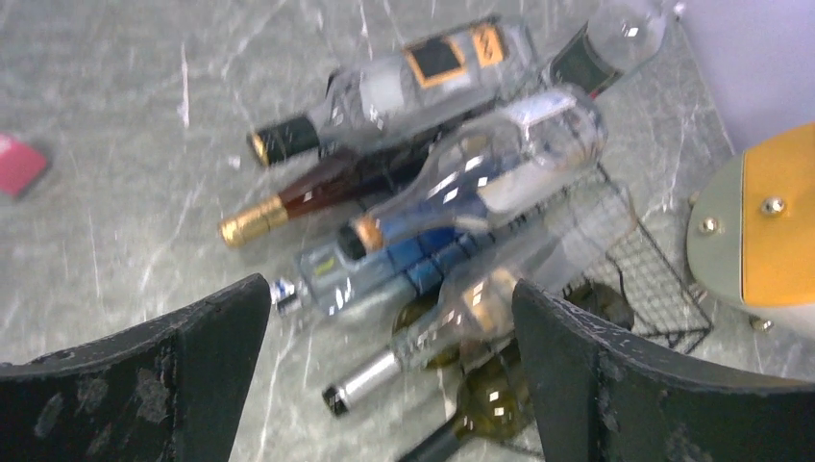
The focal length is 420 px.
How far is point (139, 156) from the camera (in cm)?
42.4
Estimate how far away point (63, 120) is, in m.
0.41
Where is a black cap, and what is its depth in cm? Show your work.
Location: (279, 141)
Edges: (252, 152), (313, 127)
Span in pixels = sqrt((313 - 252)^2 + (152 - 127)^2) = 66 px
Physical span: about 4.7 cm
Distance from the camera = focal length * physical span / span in pixels = 420 * 4.7 / 66 = 29.9 cm
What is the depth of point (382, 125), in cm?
32.3
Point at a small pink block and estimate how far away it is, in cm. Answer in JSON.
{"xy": [24, 163], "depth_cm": 36.7}
